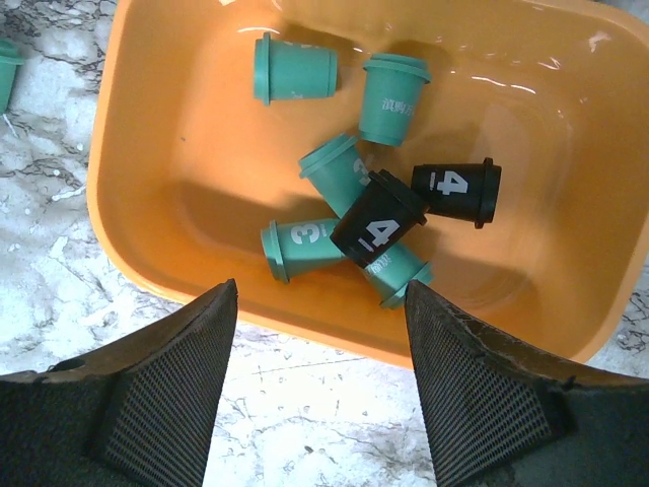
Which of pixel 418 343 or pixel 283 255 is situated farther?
pixel 283 255

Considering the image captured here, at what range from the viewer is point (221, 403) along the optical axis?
26.3 cm

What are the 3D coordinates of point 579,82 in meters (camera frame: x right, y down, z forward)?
(0.123, -0.079, 0.192)

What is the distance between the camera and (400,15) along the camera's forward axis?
0.616 feet

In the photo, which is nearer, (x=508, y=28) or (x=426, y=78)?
(x=508, y=28)

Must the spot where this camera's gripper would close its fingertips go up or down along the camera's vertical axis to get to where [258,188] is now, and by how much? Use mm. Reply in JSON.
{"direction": "up", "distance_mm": 52}

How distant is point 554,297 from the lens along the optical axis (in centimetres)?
20.4

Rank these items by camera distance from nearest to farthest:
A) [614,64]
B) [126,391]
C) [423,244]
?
[126,391] → [614,64] → [423,244]

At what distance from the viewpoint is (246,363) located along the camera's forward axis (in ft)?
0.846

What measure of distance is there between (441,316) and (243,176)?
0.167m

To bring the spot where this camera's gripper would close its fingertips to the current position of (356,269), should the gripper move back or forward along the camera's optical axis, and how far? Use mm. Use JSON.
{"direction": "forward", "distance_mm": 89}

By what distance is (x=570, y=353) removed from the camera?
17.2 cm

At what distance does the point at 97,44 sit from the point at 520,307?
29.7 centimetres

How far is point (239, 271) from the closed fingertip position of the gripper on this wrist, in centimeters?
8.8

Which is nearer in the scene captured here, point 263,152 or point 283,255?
point 283,255

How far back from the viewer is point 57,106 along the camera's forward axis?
0.251 meters

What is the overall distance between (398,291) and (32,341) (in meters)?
0.253

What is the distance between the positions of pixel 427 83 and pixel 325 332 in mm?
146

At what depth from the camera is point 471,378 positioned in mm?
81

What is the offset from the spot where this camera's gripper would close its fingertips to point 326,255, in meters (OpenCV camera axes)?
(0.005, -0.013, 0.064)

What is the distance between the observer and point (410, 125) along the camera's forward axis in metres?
0.209

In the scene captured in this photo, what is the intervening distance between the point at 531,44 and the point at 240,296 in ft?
0.594

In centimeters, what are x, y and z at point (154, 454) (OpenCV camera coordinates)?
(-3.4, 4.2, 7.9)

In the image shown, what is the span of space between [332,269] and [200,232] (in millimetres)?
83

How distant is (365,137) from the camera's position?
209 mm

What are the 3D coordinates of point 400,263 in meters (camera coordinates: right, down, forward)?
(0.038, 0.009, 0.207)

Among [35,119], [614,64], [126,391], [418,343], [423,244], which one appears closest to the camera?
[126,391]
